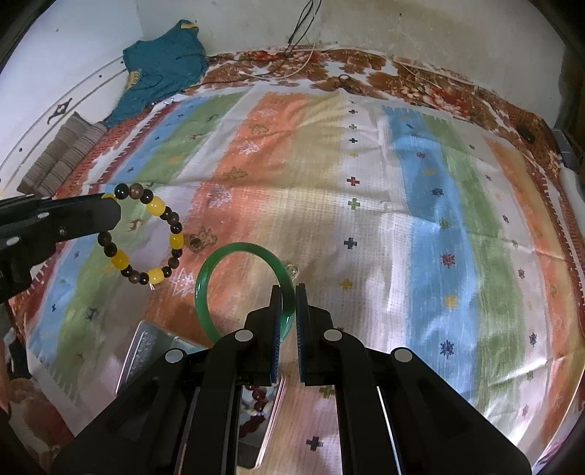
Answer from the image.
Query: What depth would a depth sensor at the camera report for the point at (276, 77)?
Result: 0.591 m.
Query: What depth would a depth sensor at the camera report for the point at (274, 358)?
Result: 0.072 m.
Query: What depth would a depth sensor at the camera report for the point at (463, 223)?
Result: 0.278 m.
